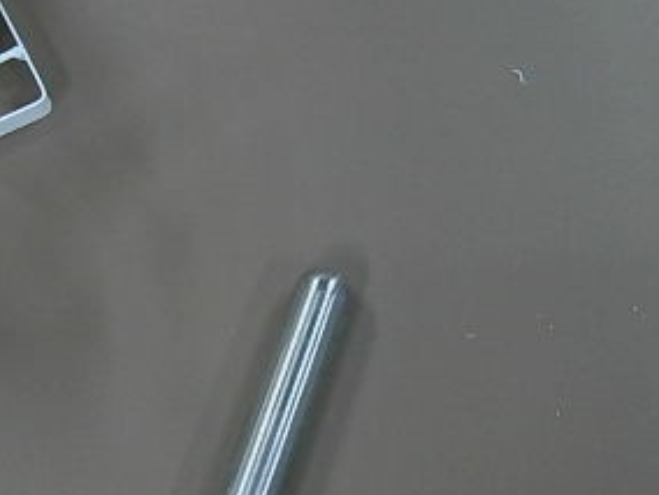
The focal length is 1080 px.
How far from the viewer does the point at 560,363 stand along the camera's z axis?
0.461 m

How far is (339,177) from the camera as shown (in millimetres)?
477

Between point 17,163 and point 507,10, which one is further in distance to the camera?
point 507,10

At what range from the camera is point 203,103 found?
0.482 m

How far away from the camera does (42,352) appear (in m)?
0.448

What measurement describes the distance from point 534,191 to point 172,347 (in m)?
0.173

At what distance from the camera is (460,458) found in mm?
447

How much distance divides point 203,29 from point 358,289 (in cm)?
13.8

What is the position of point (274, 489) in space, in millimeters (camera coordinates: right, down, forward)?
(-21, 95, 426)

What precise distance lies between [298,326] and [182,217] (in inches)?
2.84

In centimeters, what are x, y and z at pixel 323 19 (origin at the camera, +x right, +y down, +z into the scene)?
(-0.3, -10.4, 49.6)

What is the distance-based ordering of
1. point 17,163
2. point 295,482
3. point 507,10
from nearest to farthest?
point 295,482, point 17,163, point 507,10

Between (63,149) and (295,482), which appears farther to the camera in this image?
(63,149)

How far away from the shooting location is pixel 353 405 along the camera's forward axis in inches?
17.73

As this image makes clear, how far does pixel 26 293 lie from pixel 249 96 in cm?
12.9

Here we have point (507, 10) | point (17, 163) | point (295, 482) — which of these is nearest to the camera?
point (295, 482)

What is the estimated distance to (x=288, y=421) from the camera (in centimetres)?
43.2

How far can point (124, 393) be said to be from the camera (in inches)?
17.55

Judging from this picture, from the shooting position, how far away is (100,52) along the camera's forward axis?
0.485 meters

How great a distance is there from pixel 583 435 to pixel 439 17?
0.657 ft

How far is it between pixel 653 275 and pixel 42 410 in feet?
0.876

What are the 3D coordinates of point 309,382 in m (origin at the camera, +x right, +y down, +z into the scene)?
(-0.008, 0.055, 0.438)
